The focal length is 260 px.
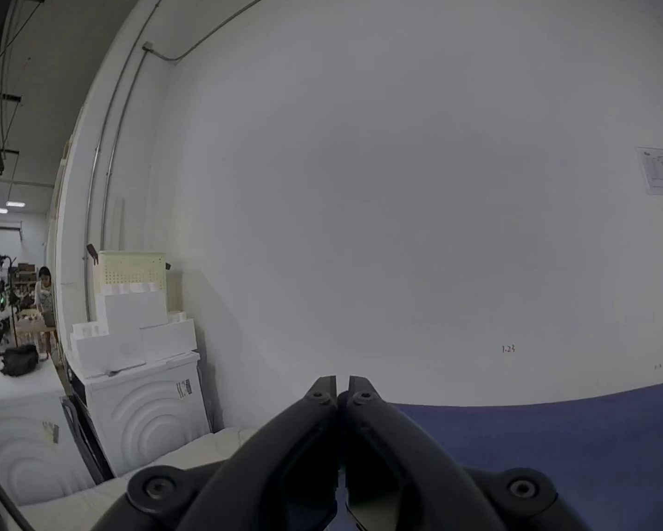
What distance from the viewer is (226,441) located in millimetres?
878

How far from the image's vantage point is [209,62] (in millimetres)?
1383

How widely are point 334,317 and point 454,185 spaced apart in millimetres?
576

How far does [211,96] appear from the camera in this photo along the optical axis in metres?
1.307

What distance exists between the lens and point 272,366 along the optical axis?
102.1 cm

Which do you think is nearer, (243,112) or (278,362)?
(278,362)

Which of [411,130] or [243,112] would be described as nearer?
[411,130]

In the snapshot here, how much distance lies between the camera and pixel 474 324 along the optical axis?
0.672 metres

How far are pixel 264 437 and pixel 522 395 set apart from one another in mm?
849

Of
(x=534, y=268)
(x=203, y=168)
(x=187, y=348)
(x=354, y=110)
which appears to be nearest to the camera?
(x=534, y=268)

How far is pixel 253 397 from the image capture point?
1077 millimetres

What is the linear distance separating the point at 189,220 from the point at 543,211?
158.2 cm

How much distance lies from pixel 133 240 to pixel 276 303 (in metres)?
1.359

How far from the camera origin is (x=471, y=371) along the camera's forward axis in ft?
2.185

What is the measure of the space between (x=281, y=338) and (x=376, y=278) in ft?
1.489

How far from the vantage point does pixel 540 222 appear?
1.900 ft

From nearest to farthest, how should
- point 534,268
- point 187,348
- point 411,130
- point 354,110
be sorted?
point 534,268 → point 411,130 → point 354,110 → point 187,348

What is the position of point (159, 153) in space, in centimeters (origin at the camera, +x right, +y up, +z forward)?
(-129.1, 83.1, 159.2)

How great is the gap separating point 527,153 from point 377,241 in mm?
550

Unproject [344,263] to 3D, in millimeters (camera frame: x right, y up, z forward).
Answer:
(42, 6, 870)

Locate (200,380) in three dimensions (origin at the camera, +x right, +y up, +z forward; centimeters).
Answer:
(-65.2, -57.0, 112.9)

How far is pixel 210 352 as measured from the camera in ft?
4.014

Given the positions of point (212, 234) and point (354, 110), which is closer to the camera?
point (354, 110)
